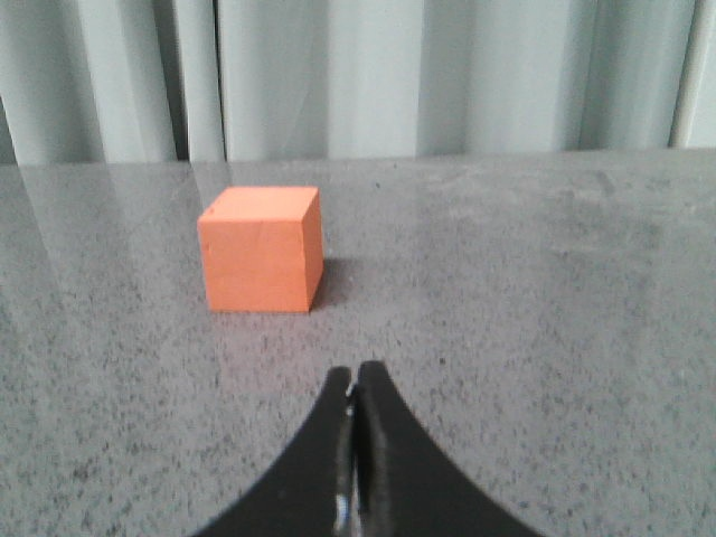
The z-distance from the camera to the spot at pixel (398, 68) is 621 millimeters.
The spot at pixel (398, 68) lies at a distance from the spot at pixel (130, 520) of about 535 millimeters.
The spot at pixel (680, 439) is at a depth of 229 millimeters.
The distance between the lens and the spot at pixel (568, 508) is 200 millimeters.
